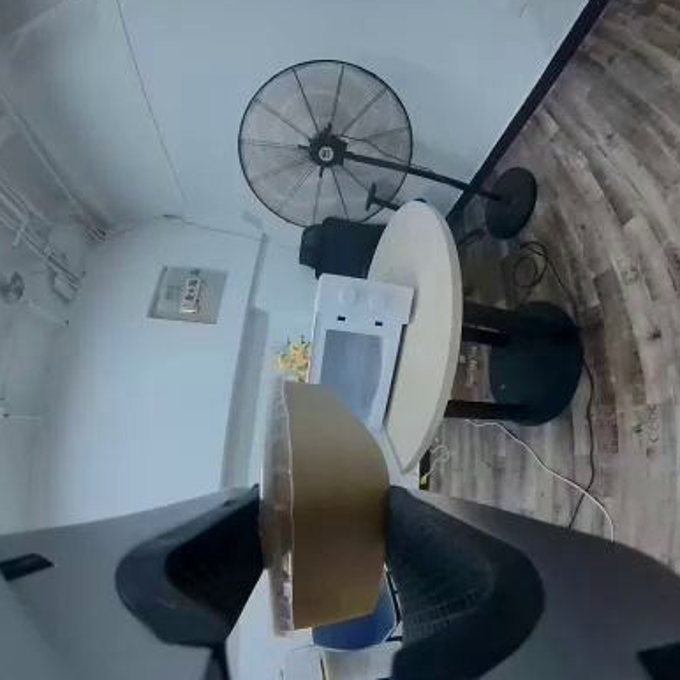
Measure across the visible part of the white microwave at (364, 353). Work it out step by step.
Real span ~ 24.4 cm
Edge pixels: (312, 344), (396, 359)
Span in the image = sqrt((396 - 312)**2 + (359 - 344)**2) = 85 px
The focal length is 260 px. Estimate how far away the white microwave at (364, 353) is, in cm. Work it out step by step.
Distance = focal length * real span / span in the image = 260 * 24.4 / 85 = 74.6 cm
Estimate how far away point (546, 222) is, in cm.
96.8
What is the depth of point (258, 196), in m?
1.19
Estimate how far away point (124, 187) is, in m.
1.62
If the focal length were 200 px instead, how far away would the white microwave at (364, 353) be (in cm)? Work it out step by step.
Distance = focal length * real span / span in the image = 200 * 24.4 / 85 = 57.4 cm
